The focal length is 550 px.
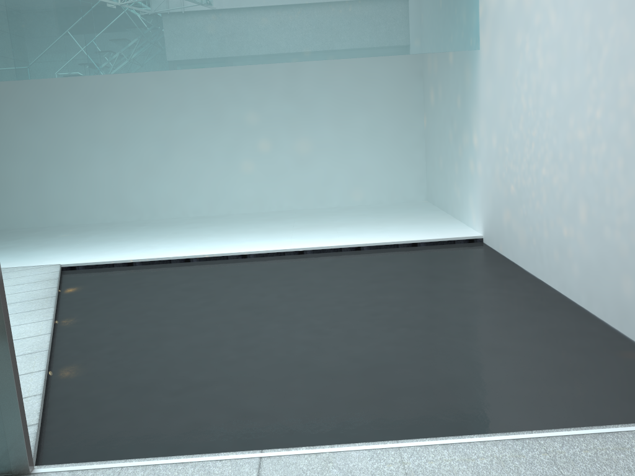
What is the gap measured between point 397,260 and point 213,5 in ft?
8.35

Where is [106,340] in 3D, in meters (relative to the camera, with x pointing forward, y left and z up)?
(3.05, 1.17, -0.68)

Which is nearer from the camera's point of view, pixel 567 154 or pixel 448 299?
pixel 567 154

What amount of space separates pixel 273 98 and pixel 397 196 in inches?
78.8

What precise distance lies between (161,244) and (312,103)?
2.68 metres

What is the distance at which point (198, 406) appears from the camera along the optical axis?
2241 mm

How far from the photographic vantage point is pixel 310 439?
1956mm

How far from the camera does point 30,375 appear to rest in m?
2.52

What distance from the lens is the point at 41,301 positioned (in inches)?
145

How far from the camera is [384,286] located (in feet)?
12.2

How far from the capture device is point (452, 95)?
5.51 metres

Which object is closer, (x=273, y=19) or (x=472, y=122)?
(x=273, y=19)

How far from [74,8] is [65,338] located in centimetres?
278

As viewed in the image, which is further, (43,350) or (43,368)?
(43,350)

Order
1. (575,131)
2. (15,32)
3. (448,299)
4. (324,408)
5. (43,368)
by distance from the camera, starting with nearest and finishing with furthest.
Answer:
(324,408) < (43,368) < (575,131) < (448,299) < (15,32)

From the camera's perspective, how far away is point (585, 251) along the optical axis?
3.01 metres

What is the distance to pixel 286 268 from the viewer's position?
436cm

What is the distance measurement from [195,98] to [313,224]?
2.33 m

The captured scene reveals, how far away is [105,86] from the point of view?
6.77m

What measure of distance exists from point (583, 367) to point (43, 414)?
7.49ft

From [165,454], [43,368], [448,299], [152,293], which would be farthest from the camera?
[152,293]

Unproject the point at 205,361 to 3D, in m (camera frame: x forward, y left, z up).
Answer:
(2.69, 0.55, -0.70)

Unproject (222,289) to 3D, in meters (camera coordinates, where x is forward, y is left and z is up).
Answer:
(3.89, 0.67, -0.50)
